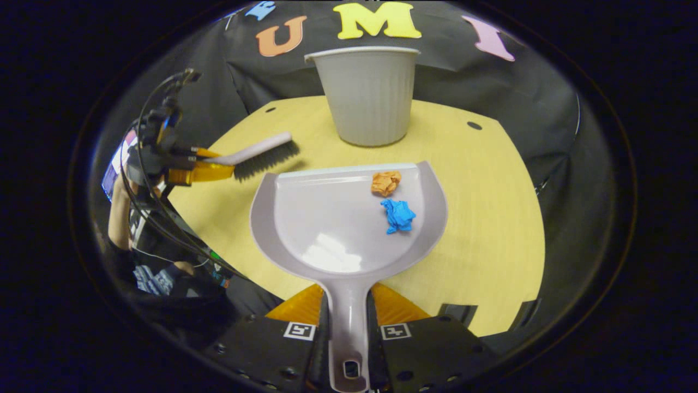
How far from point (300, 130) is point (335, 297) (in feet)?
1.20

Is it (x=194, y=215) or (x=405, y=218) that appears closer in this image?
(x=405, y=218)

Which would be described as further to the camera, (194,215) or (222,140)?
(222,140)

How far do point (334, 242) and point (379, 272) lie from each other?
4.8cm

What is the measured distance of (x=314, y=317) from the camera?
0.281 ft

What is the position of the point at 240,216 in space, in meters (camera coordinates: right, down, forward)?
(-0.159, 0.006, 0.240)

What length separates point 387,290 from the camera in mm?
116

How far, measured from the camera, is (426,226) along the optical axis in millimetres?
143

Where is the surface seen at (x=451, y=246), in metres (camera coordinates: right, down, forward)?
(0.116, 0.041, 0.169)

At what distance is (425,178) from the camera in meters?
0.16

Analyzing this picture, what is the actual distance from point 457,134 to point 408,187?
0.24 meters

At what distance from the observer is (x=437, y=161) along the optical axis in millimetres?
237

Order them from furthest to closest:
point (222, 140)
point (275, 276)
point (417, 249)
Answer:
point (222, 140) → point (275, 276) → point (417, 249)

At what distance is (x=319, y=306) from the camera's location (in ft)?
0.33

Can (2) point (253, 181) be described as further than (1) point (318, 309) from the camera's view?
Yes

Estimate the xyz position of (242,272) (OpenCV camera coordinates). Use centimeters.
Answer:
(-13.2, 8.5, 19.2)

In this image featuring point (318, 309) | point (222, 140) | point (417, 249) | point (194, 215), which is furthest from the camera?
point (222, 140)

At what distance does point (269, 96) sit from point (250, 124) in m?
0.38

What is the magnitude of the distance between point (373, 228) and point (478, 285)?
0.458 feet

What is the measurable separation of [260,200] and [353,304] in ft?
0.43

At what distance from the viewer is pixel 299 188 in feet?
0.59

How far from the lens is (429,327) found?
0.06 metres

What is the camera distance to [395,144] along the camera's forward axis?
0.890ft
